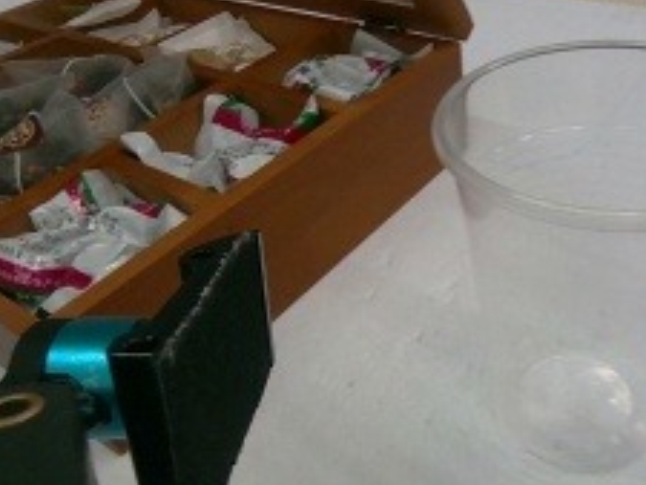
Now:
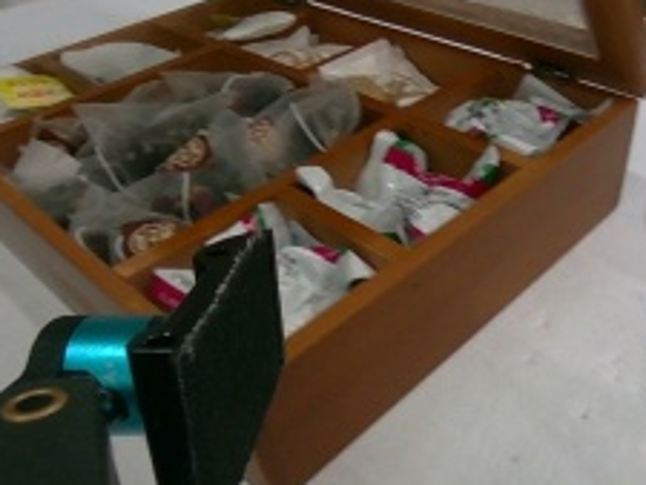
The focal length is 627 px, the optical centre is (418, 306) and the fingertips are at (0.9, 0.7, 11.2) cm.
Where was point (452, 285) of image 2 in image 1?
[276, 228]
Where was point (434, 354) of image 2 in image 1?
[274, 298]
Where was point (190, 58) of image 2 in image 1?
[31, 48]
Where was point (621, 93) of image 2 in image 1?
[442, 37]
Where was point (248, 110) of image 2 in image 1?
[89, 91]
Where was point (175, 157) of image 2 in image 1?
[4, 139]
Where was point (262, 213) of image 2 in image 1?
[87, 181]
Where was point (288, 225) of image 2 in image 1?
[115, 189]
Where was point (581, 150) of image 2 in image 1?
[400, 92]
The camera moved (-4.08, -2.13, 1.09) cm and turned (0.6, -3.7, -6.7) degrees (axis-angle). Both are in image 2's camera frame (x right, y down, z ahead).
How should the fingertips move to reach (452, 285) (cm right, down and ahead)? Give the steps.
Same point in image 1: (276, 228)
Lens distortion: small
Without the rotation = (276, 228) rotated by (-0.6, 3.7, 6.7) degrees = (328, 222)
Shift in x = 328 - 452 = -124 px
Pixels from centre = 328 - 418 = -90 px
Depth = (focal length * move right - pixels from centre * move ahead) / shift = (627 * (-4.08) - (-90) * 1.09) / (-124) = (-2558.16 - (-98.1)) / (-124) = -2460.06 / (-124) = 19.8 cm
Right of the camera = (x - centre x) * depth / focal length = (452 - 418) * 19.8 / 627 = 1.1 cm
Down from the camera = (y - centre y) * depth / focal length = (285 - 306) * 19.8 / 627 = -0.7 cm
From the fingertips = (right, down, depth) - fingertips = (1.1, -0.7, 19.8) - (0.9, 0.7, 11.2) = (0.2, -1.4, 8.6) cm
Is that point where the fingertips would close? no
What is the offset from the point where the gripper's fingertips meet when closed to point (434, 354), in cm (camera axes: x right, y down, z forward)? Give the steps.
Same point in image 1: (274, 298)
Lens distortion: small
Without the rotation = (274, 298) rotated by (-0.6, 3.7, 6.7) degrees = (317, 290)
Shift in x = 317 - 434 = -117 px
Pixels from centre = 317 - 418 = -101 px
Depth = (focal length * move right - pixels from centre * move ahead) / shift = (627 * (-4.08) - (-101) * 1.09) / (-117) = (-2558.16 - (-110.09)) / (-117) = -2448.07 / (-117) = 20.9 cm
Right of the camera = (x - centre x) * depth / focal length = (434 - 418) * 20.9 / 627 = 0.5 cm
Down from the camera = (y - centre y) * depth / focal length = (354 - 306) * 20.9 / 627 = 1.6 cm
From the fingertips = (right, down, depth) - fingertips = (0.5, 1.6, 20.9) - (0.9, 0.7, 11.2) = (-0.4, 0.9, 9.7) cm
Is that point where the fingertips would close? no
